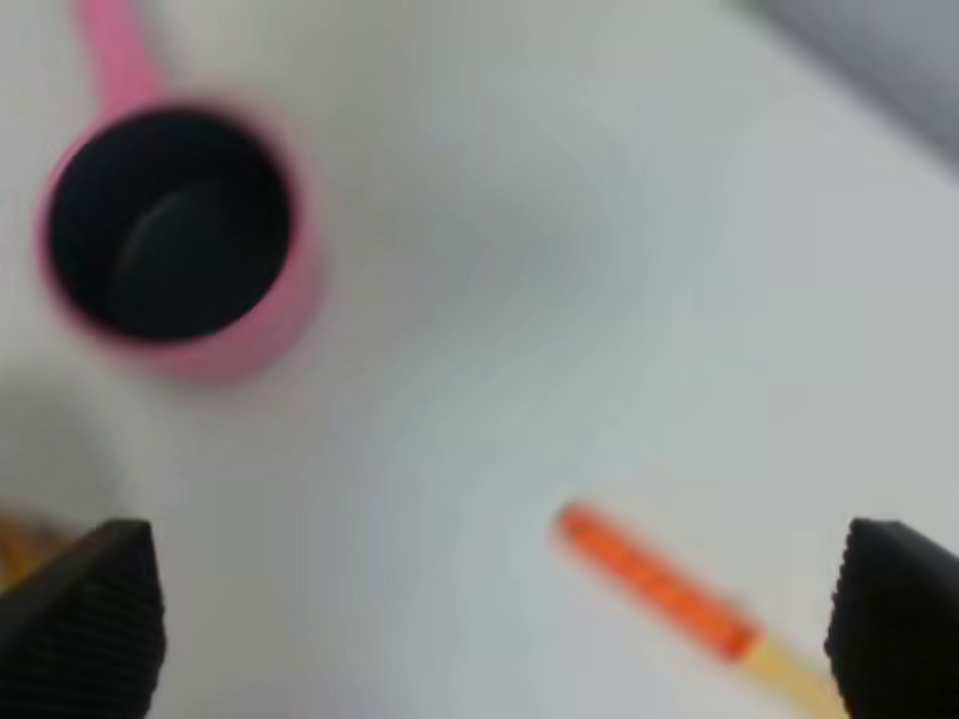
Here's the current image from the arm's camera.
The gap from the gripper tips to the pink saucepan is around 10.4 in.
Depth-wise, along the approach, the orange-handled spatula lies in front of the fingers by 6.4 in.
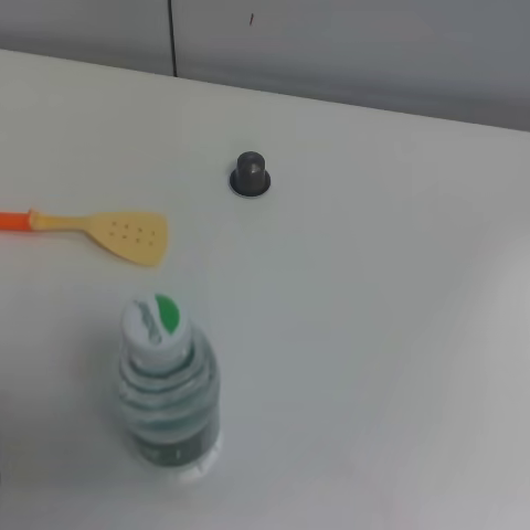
The gap from the gripper tips to the spatula is around 17.3 in.
Depth-wise, along the approach, the knob lies in front of the fingers by 17.2 in.
